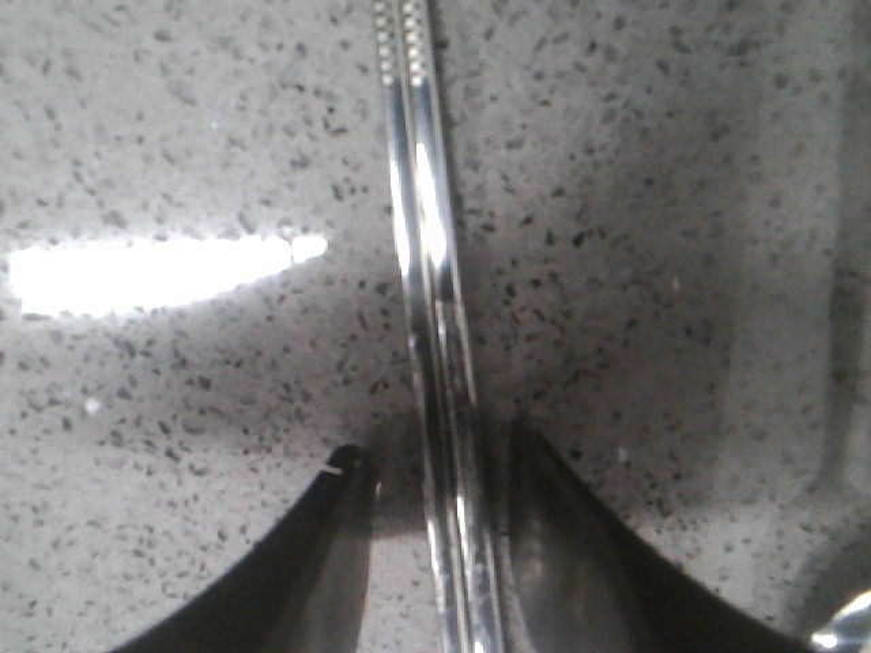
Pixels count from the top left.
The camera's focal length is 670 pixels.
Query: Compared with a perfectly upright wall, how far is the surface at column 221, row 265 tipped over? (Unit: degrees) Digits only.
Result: 90
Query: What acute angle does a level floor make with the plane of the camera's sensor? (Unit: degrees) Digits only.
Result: 19
